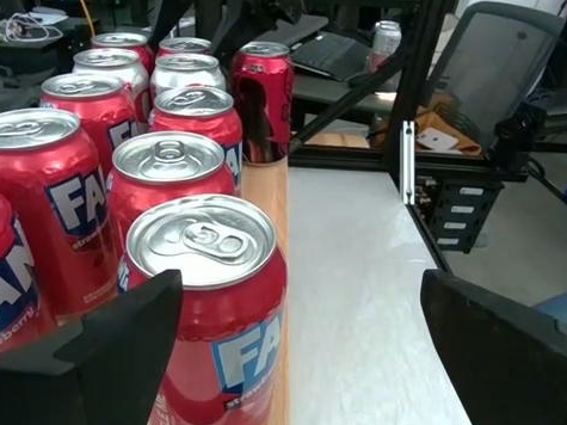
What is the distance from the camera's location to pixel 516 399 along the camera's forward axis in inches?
2.83

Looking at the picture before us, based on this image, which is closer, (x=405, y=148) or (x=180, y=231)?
(x=180, y=231)

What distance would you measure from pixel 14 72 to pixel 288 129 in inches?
133.33

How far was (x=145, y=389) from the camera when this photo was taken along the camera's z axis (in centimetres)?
8.1

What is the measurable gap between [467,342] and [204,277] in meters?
0.077

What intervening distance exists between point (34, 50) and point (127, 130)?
2117mm

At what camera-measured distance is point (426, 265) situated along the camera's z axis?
56.5 centimetres

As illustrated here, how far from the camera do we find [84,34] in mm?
2260

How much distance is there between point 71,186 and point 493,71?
1.272 metres

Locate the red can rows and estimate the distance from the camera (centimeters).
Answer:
[201, 310], 12.3 centimeters

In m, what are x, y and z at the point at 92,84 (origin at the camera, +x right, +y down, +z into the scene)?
(-0.137, -0.092, 0.270)

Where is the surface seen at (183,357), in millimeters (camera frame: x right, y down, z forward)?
(-35, 50, 131)

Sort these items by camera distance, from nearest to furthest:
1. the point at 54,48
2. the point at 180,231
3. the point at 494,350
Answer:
the point at 494,350 → the point at 180,231 → the point at 54,48

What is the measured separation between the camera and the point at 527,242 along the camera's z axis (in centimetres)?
225.0

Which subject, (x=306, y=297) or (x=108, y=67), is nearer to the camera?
(x=108, y=67)

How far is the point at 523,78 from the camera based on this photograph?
1053 millimetres

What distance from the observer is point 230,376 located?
142 mm

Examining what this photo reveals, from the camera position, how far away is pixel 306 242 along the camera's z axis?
1.907 ft
